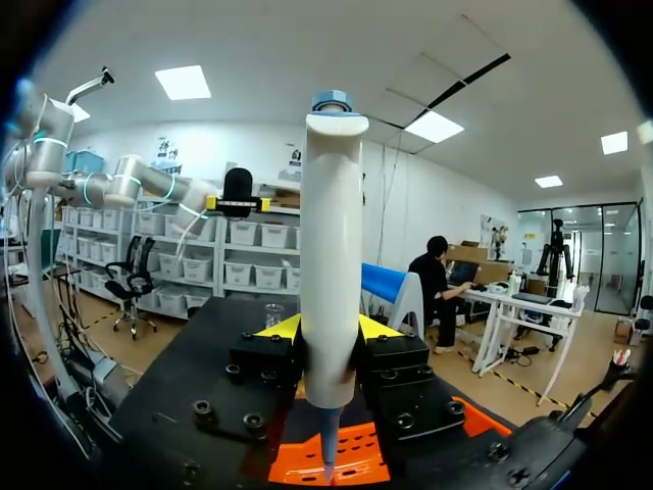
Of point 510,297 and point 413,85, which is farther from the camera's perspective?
point 413,85

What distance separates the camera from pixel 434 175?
10.920 ft

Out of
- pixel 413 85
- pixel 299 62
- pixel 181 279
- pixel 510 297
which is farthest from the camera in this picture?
pixel 181 279

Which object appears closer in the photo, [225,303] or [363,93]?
[225,303]

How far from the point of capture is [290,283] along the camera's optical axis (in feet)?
7.126

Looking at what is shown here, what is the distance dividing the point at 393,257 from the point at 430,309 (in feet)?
4.733

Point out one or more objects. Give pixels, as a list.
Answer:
- pipette (331,255)

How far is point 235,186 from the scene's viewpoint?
43.1cm

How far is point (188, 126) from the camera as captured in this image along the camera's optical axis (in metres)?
2.269

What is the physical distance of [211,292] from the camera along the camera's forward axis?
2106 mm

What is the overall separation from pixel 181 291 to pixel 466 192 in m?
4.884

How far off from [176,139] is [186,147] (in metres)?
0.260

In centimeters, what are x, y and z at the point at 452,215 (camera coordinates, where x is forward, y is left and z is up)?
(343.1, -219.3, 40.2)

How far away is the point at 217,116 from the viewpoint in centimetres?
232.7

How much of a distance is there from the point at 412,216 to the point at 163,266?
11.252 ft

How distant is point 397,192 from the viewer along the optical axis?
3114mm

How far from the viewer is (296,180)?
2697 mm

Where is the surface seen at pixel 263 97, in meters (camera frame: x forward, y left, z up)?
(2.008, 0.771, 1.618)
